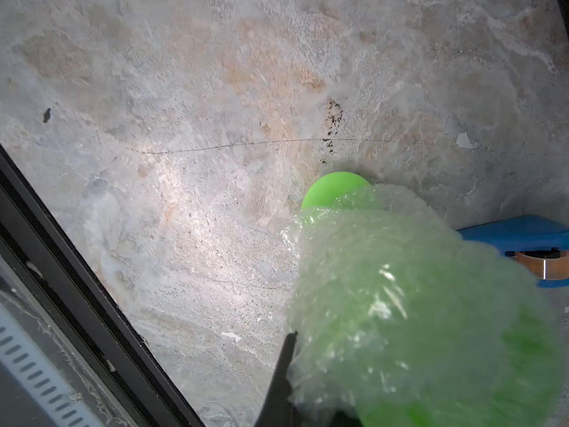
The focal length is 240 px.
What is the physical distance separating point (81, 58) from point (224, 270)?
9.05 inches

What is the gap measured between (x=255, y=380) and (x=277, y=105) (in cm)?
29.4

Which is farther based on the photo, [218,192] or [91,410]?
[91,410]

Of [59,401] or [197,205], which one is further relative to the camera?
[59,401]

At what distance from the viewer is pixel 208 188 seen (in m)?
0.25

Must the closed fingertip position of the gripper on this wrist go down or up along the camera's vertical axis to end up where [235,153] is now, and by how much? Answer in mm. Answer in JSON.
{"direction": "up", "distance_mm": 106}

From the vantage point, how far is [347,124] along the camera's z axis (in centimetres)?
23.7

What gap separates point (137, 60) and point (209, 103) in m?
0.07

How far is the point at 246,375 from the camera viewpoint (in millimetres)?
293

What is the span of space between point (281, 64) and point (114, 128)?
0.17m

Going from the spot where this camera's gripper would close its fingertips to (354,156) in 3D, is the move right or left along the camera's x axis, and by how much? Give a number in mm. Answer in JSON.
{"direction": "right", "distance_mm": 65}

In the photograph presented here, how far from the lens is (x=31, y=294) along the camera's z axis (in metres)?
0.27

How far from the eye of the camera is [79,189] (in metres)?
0.26

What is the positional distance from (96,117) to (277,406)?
286 mm

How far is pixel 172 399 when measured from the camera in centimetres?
30.0

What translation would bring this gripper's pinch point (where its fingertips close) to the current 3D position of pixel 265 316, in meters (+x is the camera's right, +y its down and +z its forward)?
(-0.028, 0.060, 0.182)

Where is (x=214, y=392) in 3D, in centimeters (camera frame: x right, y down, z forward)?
(-8.3, 20.2, 29.8)

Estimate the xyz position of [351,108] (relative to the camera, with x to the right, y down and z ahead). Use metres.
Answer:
(0.068, -0.098, 0.234)

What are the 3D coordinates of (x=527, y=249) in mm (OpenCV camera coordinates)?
(245, 34, 223)

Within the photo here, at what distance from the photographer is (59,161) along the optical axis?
0.25 m

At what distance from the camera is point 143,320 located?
11.08 inches

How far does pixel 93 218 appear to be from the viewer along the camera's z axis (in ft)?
0.86

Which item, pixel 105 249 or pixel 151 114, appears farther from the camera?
pixel 105 249

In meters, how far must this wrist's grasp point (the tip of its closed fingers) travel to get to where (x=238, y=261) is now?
0.18

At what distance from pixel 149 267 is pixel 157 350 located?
95 mm
